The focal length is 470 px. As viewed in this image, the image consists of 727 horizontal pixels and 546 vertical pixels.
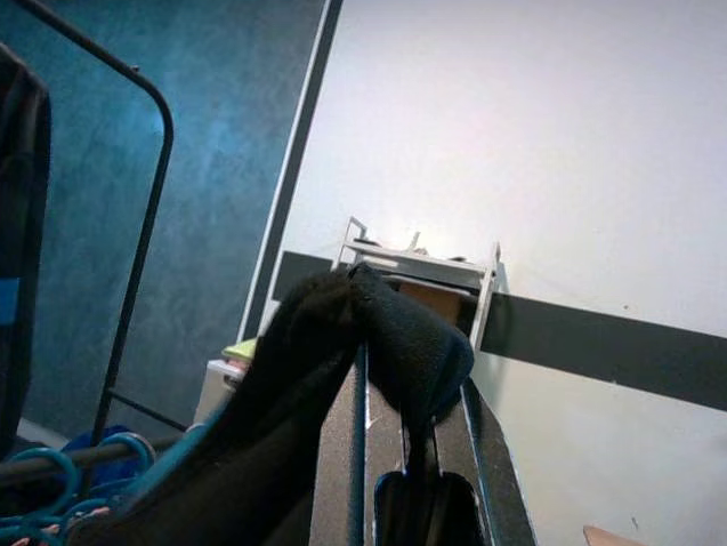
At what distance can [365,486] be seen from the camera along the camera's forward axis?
0.065 metres

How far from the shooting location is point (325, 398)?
94 millimetres

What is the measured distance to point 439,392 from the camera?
7.9cm

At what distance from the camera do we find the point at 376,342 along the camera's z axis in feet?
0.293

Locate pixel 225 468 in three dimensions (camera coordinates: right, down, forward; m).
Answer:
(-0.028, 0.040, 0.094)

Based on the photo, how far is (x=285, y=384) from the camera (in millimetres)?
99

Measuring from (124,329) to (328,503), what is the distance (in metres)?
0.778

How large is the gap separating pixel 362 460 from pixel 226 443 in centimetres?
4.2

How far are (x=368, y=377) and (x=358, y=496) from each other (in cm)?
2.5

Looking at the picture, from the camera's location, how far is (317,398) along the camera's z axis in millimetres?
94

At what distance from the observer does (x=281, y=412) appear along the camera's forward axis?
9.6 cm

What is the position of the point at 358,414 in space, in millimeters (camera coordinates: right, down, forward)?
(-1, 23, 76)

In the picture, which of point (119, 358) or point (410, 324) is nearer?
point (410, 324)

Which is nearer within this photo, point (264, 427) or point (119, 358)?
point (264, 427)

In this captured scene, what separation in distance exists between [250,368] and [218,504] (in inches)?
1.09

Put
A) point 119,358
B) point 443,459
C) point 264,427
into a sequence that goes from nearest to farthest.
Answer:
1. point 443,459
2. point 264,427
3. point 119,358

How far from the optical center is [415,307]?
9.3 cm

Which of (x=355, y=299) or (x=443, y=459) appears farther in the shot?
(x=355, y=299)

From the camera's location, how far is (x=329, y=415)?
0.260 feet

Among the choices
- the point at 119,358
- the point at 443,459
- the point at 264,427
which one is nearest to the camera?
the point at 443,459

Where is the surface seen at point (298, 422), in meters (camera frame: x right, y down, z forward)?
(-0.013, 0.029, 0.092)

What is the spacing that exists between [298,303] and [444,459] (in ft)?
0.159
